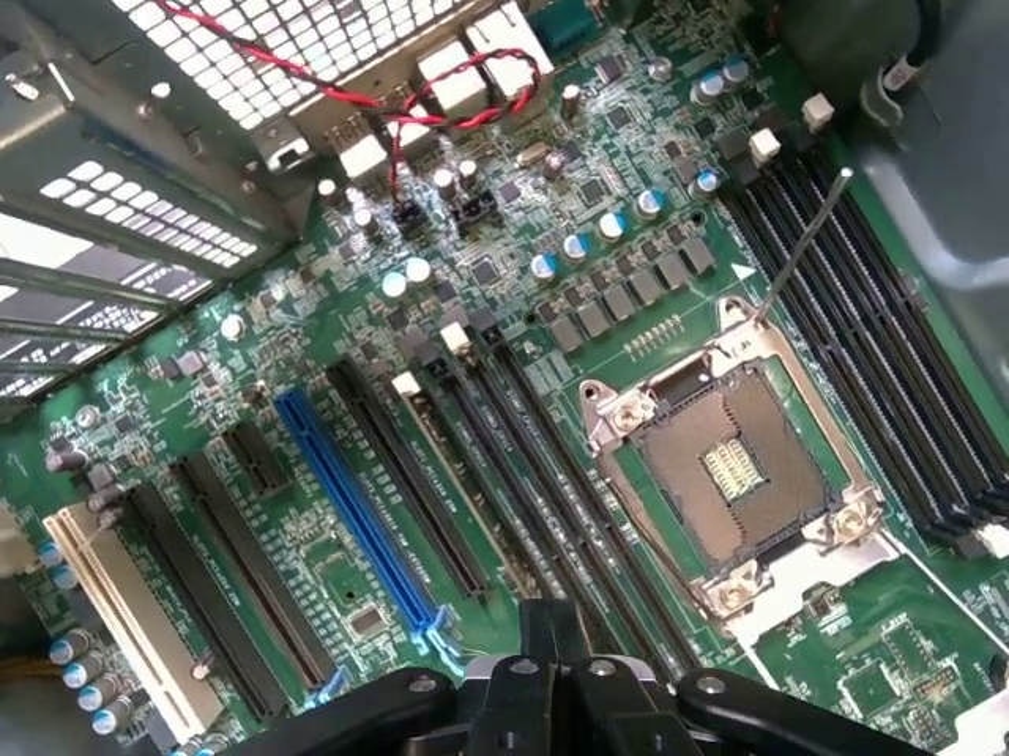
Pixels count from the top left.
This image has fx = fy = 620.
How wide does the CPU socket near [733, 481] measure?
7.8 cm
